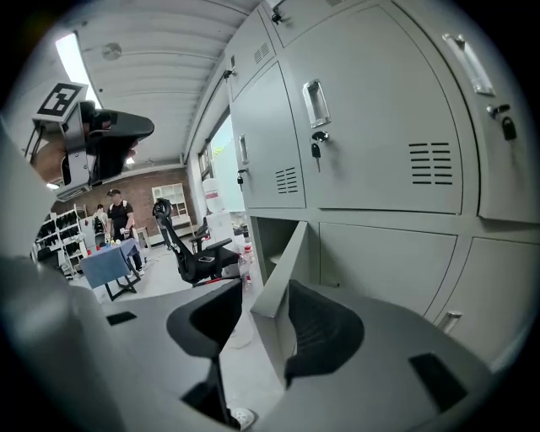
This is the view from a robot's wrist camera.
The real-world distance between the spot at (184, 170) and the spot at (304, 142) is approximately 183.1 in.
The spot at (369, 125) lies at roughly 5.6 in from the camera.
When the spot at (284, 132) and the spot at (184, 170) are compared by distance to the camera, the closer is the spot at (284, 132).
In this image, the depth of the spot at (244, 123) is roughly 14.9 in.
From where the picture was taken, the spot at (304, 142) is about 9.6 in away.
